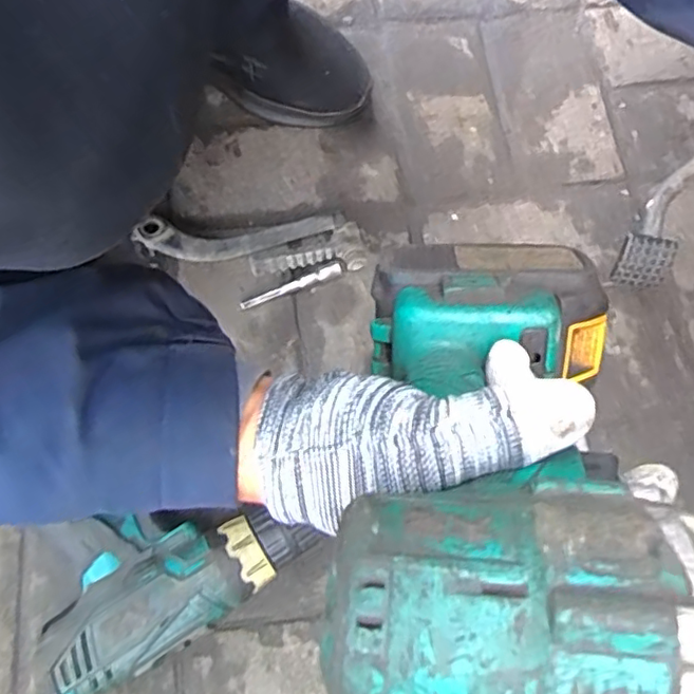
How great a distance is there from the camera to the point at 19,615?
40.7 centimetres

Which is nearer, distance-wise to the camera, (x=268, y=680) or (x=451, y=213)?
(x=268, y=680)

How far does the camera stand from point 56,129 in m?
0.149

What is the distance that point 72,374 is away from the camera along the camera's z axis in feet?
0.691

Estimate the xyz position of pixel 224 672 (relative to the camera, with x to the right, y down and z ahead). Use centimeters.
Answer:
(-7.8, 20.7, 40.0)

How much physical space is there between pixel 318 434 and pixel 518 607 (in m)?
0.088

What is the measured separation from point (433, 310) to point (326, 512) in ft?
0.358

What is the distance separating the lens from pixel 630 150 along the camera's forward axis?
1.843ft

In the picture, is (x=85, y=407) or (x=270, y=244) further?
(x=270, y=244)

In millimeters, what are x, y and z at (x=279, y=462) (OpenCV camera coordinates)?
(-23, 39, 215)

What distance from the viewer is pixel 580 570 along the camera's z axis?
0.462 ft

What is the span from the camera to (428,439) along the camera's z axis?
18.6 centimetres

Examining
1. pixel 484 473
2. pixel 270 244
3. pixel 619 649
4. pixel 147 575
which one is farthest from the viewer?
pixel 270 244

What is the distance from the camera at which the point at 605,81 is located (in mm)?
590

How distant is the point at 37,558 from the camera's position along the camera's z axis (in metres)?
0.420

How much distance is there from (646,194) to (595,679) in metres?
0.505

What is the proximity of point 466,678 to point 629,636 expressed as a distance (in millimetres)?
36

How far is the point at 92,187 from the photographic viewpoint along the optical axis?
167 mm

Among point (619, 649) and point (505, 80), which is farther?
point (505, 80)

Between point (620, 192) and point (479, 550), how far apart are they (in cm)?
48.6

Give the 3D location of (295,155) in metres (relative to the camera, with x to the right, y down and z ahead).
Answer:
(-0.045, -0.166, 0.548)

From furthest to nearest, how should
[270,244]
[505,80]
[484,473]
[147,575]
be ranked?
[505,80], [270,244], [147,575], [484,473]

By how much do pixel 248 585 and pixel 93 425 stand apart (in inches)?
8.13
